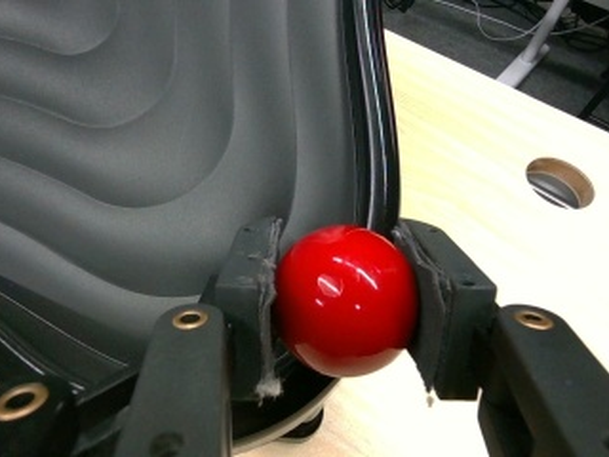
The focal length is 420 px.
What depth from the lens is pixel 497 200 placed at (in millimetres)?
292

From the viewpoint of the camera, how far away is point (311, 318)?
0.274 feet

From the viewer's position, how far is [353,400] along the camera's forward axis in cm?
20.9

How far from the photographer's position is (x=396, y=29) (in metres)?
1.561

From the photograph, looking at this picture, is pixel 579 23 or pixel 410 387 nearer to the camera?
pixel 410 387

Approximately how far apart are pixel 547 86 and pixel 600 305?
1.441 metres

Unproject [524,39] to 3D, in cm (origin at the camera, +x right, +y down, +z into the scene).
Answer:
(84.0, -72.5, 158.1)

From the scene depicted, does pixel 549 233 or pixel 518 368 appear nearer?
pixel 518 368

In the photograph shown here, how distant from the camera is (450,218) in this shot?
28.0 cm

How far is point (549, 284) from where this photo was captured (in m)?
0.257

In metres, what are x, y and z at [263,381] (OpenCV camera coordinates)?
(-0.008, 0.029, 0.079)

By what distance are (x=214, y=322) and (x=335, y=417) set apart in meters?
0.160

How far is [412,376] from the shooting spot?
0.219 metres

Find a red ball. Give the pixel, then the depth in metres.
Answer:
(347, 298), 0.082 metres

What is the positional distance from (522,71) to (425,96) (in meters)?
1.318

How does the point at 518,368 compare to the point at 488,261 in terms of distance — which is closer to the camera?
the point at 518,368

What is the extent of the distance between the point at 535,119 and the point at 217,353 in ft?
1.207

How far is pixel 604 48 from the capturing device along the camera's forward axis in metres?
1.581
